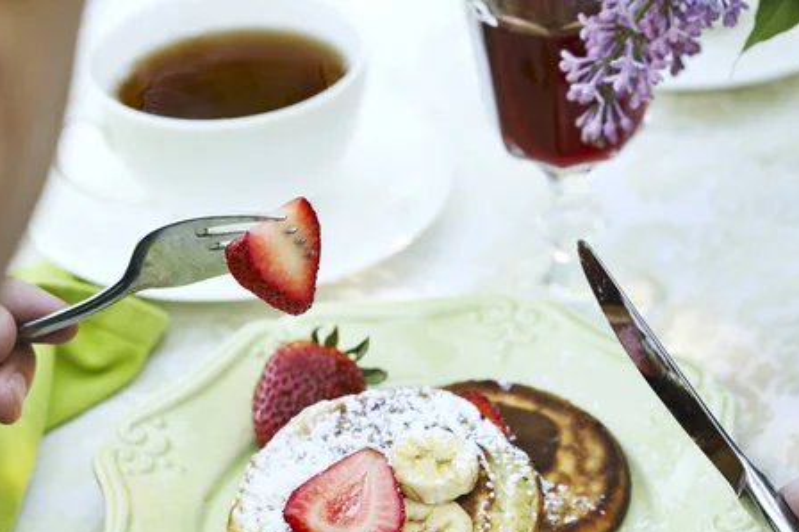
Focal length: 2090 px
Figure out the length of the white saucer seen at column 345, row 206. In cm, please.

I'd guess 18.1 cm.

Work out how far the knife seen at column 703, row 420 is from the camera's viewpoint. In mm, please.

Looks like 679 mm.

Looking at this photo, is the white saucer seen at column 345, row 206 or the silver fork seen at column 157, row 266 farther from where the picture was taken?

The white saucer is more distant.

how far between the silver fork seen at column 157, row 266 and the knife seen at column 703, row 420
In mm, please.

About 192 mm apart.

